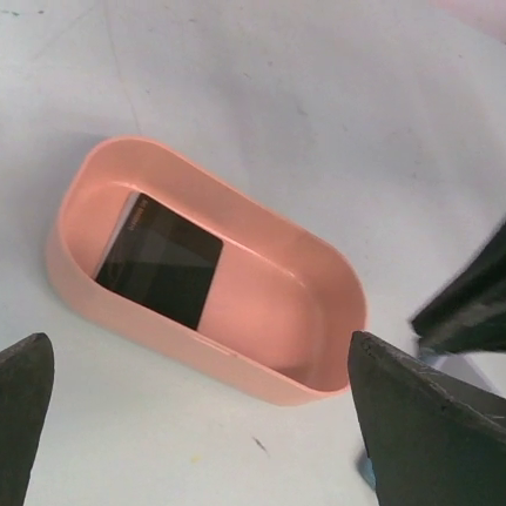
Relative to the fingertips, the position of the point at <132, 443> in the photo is lower.
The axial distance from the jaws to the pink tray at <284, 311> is 0.118 m.
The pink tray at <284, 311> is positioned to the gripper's right.
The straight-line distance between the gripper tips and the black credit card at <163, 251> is 0.159 m.
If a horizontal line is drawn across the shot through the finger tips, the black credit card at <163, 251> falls above it.
